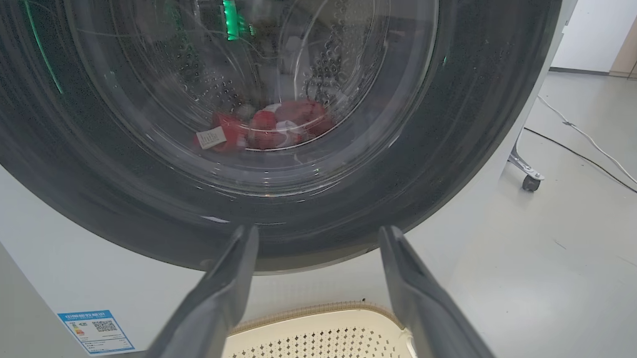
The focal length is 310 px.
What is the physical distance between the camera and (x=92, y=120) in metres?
0.248

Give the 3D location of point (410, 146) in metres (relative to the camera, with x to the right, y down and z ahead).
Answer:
(0.091, -0.032, 0.300)

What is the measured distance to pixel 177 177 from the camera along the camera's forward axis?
0.292 metres

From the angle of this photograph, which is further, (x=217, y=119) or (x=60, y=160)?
(x=217, y=119)

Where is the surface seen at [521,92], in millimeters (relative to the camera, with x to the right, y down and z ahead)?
(173, -73, 252)

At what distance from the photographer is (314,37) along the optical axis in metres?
0.322

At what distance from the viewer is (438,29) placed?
0.264m

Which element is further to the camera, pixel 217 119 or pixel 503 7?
pixel 217 119

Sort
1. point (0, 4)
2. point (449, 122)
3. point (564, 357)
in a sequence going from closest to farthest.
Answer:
point (0, 4)
point (449, 122)
point (564, 357)

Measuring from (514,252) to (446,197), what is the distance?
54.1 cm

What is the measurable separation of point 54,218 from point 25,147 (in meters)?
0.099

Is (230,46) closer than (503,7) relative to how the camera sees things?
No

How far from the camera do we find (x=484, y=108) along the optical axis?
0.267m

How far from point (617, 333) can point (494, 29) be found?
67.0 centimetres

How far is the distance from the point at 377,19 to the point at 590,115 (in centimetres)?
189.4

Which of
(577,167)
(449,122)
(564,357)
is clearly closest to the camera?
(449,122)

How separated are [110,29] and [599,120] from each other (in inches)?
81.19

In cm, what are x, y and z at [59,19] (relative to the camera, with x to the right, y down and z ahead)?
(-19.0, -11.7, 21.7)

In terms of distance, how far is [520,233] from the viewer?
0.756 meters

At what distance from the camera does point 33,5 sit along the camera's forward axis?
202 millimetres

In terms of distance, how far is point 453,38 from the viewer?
25.5cm

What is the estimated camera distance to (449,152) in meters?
0.288

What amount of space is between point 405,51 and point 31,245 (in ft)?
1.398
